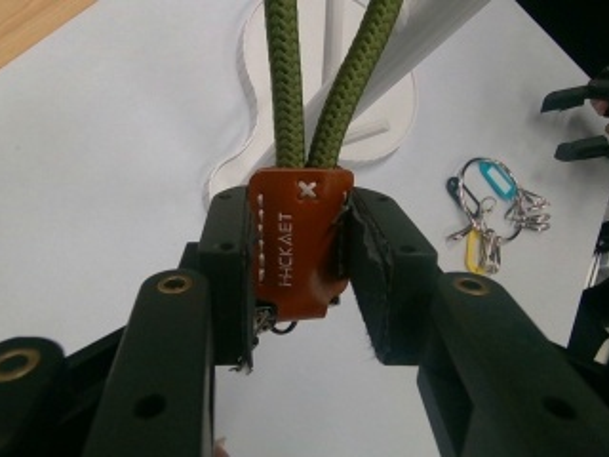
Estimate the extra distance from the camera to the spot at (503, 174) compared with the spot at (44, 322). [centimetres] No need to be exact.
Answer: The spot at (503, 174) is farther by 20cm.
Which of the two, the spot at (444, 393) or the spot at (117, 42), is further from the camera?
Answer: My answer is the spot at (117, 42).
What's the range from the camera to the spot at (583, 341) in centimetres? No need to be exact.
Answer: Its depth is about 54cm.
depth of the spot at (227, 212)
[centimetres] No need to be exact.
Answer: About 9cm from the camera.
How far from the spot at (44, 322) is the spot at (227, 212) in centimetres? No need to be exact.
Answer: ~20cm
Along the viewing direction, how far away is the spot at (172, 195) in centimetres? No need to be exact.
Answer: 28cm from the camera.
